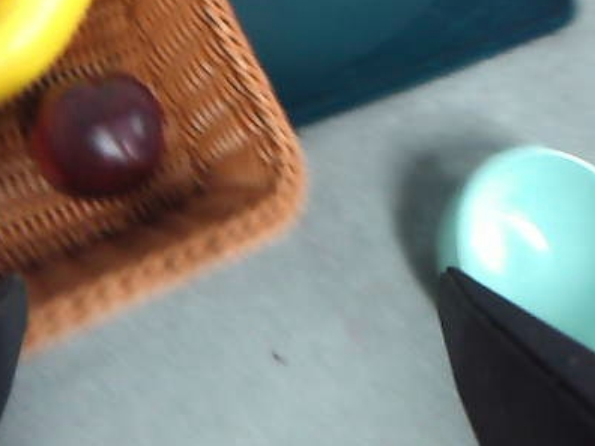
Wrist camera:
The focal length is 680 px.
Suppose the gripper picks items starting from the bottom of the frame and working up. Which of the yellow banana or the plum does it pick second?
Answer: the yellow banana
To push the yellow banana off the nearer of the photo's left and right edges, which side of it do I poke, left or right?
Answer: right
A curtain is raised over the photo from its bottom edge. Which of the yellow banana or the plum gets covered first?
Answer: the plum
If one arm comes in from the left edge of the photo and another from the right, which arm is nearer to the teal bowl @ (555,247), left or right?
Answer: right
